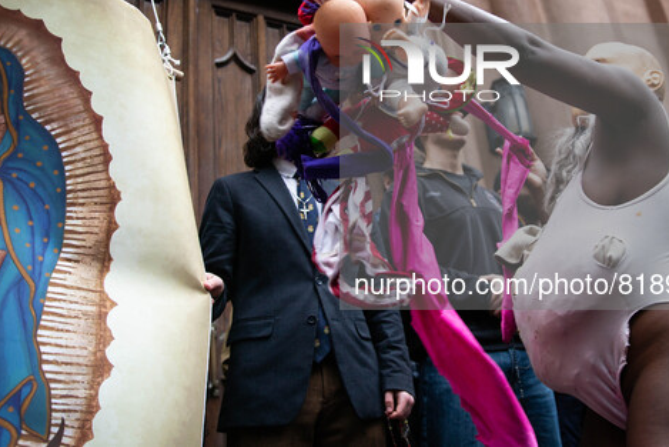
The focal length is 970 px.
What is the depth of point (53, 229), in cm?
186.9
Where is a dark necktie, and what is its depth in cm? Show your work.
Pixel: (310, 227)
Opposite edges: (303, 179), (323, 359)
Span in pixels = √((323 - 303)² + (359 - 179)²) = 181 px
Physical span ≈ 47.4 cm
Distance from the camera = focal length · physical span / span in pixels = 970 · 47.4 / 181 = 254.0 cm
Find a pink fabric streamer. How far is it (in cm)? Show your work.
Pixel: (508, 197)
Opposite edges: (488, 112), (511, 337)
Span in pixels = √((511 - 488)² + (337 - 112)²) = 226 px
Physical span ≈ 50.2 cm
Distance from the camera = focal length · physical span / span in pixels = 970 · 50.2 / 226 = 215.5 cm
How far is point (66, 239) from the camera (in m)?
1.870
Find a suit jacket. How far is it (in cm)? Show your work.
Pixel: (286, 310)
Opposite edges: (217, 182), (360, 416)
Span in pixels = √((360 - 217)² + (416 - 182)²) = 274 px
Physical span ≈ 68.2 cm
Distance from the camera = focal length · physical span / span in pixels = 970 · 68.2 / 274 = 241.4 cm
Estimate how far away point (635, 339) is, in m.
1.878
